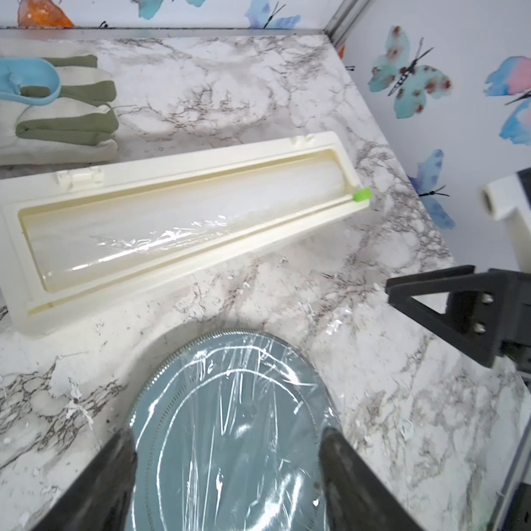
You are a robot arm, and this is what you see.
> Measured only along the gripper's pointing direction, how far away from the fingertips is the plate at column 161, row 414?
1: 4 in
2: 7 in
1: 4 in
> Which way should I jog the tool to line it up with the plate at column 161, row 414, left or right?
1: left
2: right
1: left
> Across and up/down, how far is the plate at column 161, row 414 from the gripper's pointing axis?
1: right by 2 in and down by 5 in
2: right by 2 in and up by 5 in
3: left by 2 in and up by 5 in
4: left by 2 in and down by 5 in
4: left by 2 in and down by 5 in
